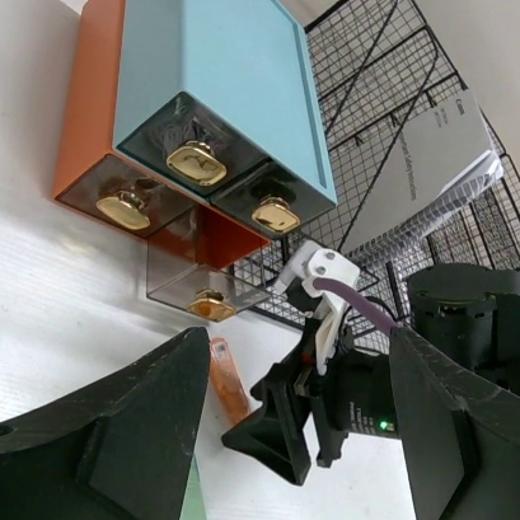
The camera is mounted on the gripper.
the gold knob at pixel 193,160 width (real) ... 3.6 cm
